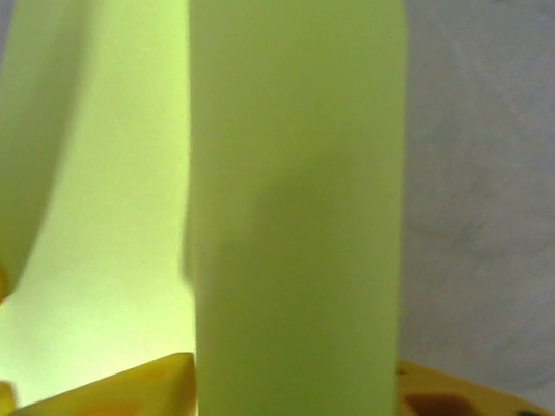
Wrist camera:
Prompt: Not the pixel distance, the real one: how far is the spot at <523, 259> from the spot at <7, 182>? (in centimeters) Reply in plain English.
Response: A straight line from the spot at <523, 259> to the spot at <7, 182> would be 14.4 centimeters long.

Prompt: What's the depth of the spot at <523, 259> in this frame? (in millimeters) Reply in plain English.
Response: The range from the camera to the spot at <523, 259> is 89 millimeters.

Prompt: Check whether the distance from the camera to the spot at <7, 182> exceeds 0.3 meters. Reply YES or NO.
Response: NO.

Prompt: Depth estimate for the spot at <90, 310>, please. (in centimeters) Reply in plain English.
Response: The spot at <90, 310> lies at roughly 12.5 centimeters from the camera.

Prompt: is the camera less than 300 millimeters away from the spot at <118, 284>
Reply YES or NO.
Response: YES.

